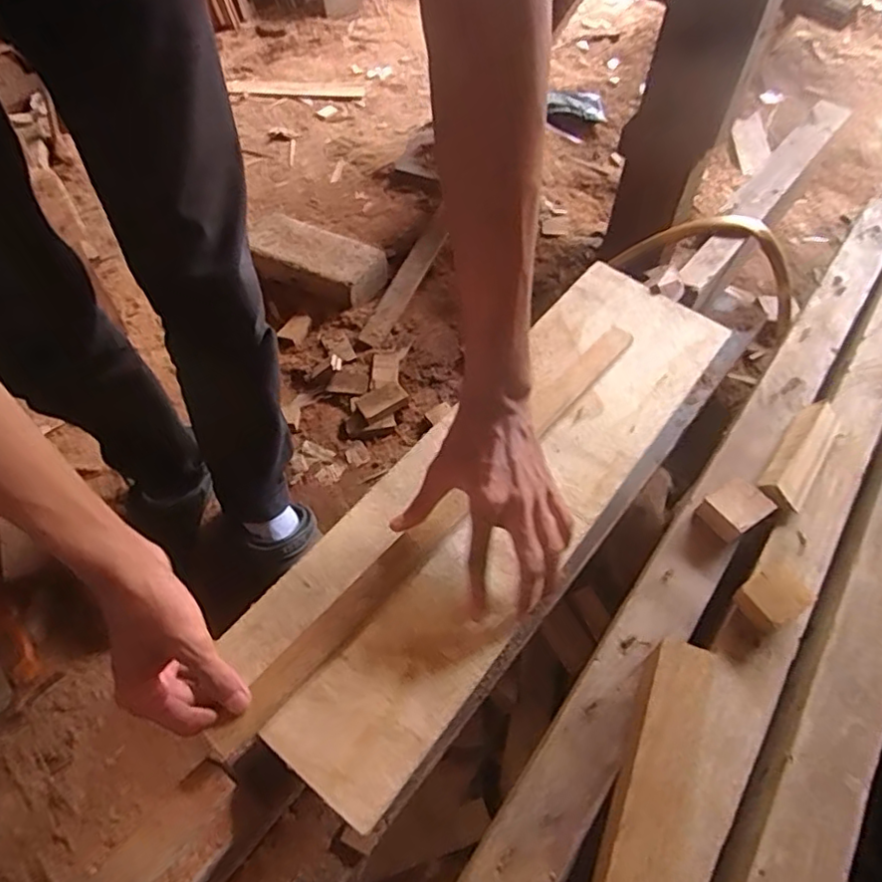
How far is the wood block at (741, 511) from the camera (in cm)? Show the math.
Opposite edges: (706, 527), (760, 488)
True span ≈ 5.7 cm
Span in pixels = √((760 − 706)² + (527 − 488)²) = 67 px
Focal length ≈ 610 px
Depth = focal length × true span ÷ span in pixels = 610 × 5.7 ÷ 67 = 51.9 cm
